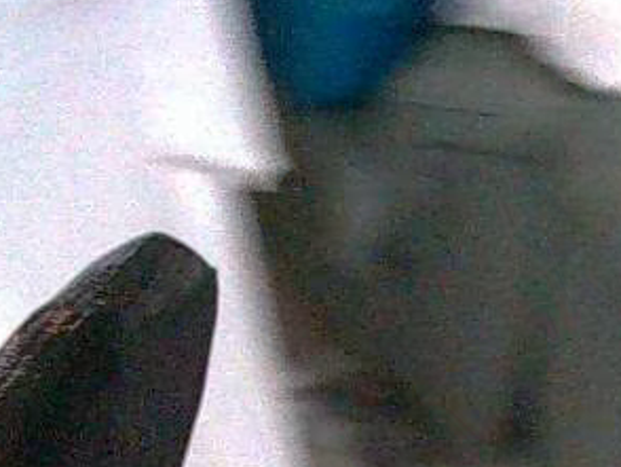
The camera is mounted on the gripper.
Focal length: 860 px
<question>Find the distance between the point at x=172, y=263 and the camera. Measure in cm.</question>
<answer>9.0 cm</answer>
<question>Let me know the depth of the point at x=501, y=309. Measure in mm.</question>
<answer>807 mm</answer>
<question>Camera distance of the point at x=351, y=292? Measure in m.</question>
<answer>0.973 m</answer>
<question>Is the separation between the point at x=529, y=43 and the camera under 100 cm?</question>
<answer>yep</answer>
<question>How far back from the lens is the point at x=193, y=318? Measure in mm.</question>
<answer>93 mm</answer>
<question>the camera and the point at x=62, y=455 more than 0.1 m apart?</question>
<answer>nope</answer>
